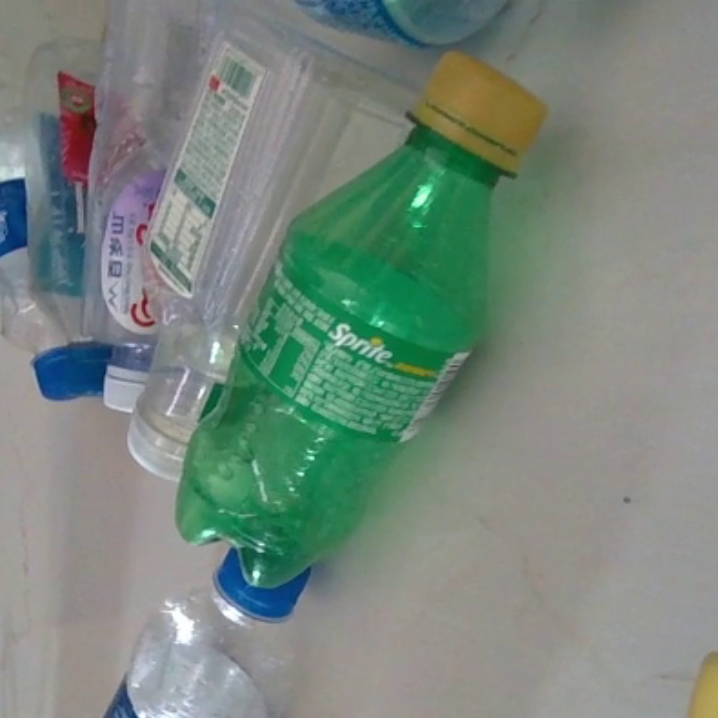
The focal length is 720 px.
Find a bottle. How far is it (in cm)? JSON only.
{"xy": [366, 320], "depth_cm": 17.5}
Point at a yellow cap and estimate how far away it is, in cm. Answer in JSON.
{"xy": [471, 104], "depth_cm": 16.5}
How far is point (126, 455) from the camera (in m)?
0.380
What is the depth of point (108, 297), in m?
0.281
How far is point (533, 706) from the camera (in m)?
0.202
